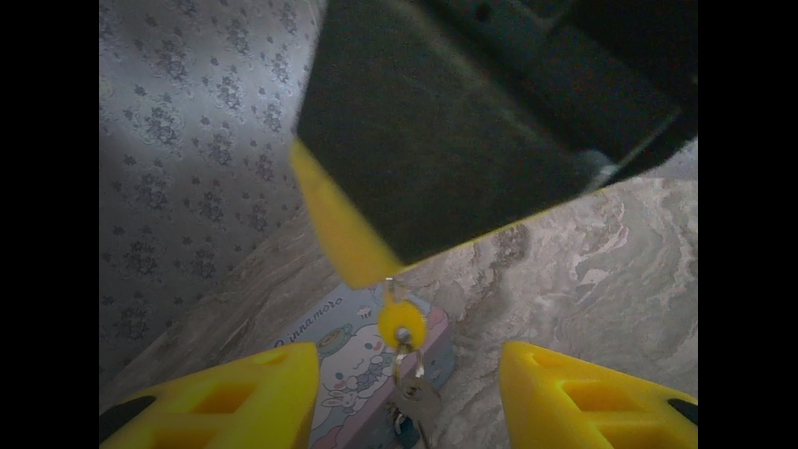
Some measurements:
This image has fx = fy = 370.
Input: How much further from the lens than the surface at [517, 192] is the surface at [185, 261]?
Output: My estimate is 47.2 cm.
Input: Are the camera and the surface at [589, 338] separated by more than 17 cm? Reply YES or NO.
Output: YES
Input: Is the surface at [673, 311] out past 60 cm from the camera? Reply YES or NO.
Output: NO
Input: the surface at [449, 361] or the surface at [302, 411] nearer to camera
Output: The surface at [302, 411] is nearer.
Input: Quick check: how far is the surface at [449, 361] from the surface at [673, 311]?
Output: Around 23.2 cm, point to point.
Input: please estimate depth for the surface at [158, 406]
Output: Looks like 6.2 cm.
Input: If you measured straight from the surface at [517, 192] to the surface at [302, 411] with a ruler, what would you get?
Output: Straight line: 6.7 cm.
